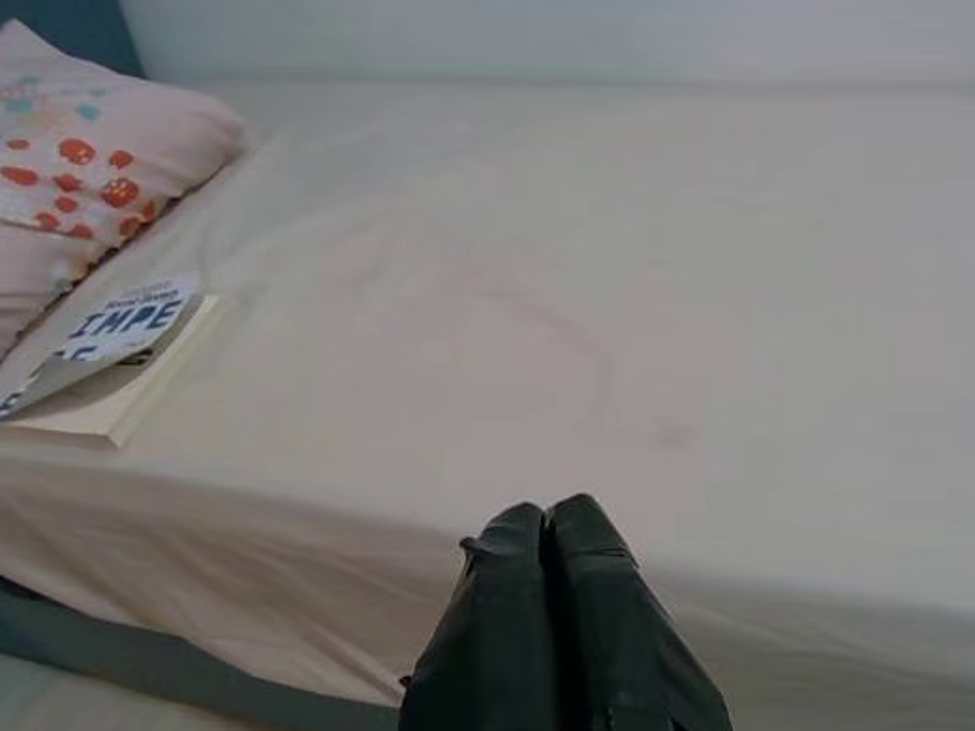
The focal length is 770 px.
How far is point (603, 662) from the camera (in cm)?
6.9
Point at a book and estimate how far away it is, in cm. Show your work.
Position in the image: (92, 393)
Edge pixels: (51, 434), (198, 280)
Size in pixels = √((198 - 51)² + (434 - 280)²) = 213 px
Real size ≈ 20.6 cm
Depth = focal length · real size / size in pixels = 770 · 20.6 / 213 = 74.5 cm
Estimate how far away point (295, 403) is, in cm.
63.6
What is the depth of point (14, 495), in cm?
66.2
